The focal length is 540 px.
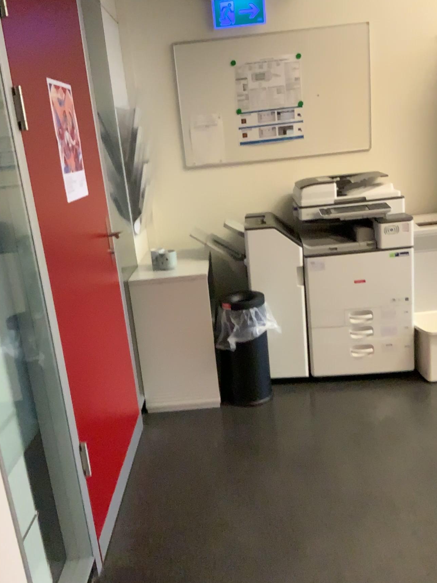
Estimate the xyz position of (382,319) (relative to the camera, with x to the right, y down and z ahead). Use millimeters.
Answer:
(923, 159, 3064)

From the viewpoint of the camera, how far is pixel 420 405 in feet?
9.28

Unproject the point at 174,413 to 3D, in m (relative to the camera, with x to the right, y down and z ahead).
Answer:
(-0.24, 0.68, 3.01)

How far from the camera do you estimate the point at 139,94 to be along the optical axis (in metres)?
3.41

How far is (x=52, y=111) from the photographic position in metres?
1.92

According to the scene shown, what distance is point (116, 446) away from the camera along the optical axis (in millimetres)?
2241

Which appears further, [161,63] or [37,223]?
[161,63]

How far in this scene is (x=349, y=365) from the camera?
124 inches

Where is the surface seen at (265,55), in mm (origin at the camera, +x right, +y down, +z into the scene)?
(291, -1451, 3336)

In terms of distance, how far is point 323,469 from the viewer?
7.77 feet

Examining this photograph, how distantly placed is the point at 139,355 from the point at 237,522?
1.13 meters

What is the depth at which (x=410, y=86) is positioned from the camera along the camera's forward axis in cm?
339

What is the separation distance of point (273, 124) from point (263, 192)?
435mm

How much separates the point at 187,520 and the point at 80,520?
454mm

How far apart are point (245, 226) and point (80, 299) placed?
1.57 metres

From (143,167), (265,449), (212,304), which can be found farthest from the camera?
(143,167)

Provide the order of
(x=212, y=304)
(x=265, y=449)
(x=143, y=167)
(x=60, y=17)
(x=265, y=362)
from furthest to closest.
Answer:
(x=143, y=167) > (x=212, y=304) > (x=265, y=362) > (x=265, y=449) > (x=60, y=17)

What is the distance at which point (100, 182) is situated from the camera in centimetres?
239

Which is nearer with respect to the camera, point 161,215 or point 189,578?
point 189,578

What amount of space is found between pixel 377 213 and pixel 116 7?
1912 mm

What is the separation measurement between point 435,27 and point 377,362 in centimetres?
206

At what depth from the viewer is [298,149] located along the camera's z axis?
11.4 feet
